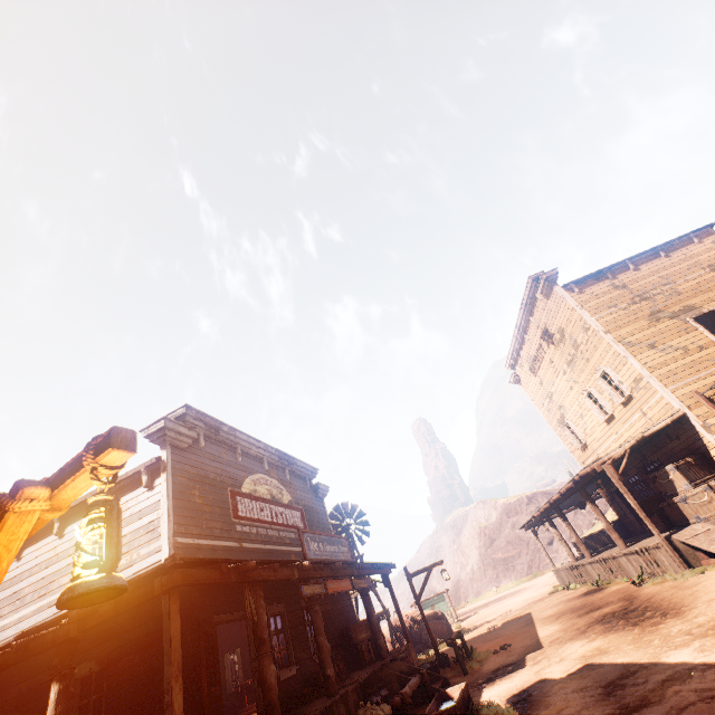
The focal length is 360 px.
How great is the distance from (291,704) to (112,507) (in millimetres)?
11160

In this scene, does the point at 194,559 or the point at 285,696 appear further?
the point at 285,696

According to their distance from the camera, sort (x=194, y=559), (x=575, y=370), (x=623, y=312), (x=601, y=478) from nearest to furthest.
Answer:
1. (x=194, y=559)
2. (x=623, y=312)
3. (x=575, y=370)
4. (x=601, y=478)

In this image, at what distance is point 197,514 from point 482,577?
54.0 m

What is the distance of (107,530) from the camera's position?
1528 millimetres

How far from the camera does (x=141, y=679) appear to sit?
7113mm

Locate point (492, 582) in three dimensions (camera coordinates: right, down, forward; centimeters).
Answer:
(1844, 3084, 4897)

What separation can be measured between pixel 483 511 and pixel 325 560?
197 feet

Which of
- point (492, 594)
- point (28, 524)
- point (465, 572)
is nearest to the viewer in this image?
point (28, 524)

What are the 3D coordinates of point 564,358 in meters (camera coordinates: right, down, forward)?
(11.02, 0.03, 19.02)

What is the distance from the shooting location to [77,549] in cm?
151

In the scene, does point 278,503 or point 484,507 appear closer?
point 278,503

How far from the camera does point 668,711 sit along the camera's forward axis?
429 centimetres

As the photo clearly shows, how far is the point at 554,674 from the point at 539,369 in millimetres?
17463

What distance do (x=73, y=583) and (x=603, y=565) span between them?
20.1 m

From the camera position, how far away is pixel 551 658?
8398 mm

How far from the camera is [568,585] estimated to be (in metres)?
19.1

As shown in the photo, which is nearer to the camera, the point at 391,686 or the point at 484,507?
the point at 391,686

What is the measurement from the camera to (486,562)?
51.8 metres

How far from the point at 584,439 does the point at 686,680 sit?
17.6 metres

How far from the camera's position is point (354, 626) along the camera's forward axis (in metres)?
13.0

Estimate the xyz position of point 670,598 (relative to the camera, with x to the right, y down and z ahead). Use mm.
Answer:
(7896, 6066, 9008)

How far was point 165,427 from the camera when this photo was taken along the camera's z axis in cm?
984
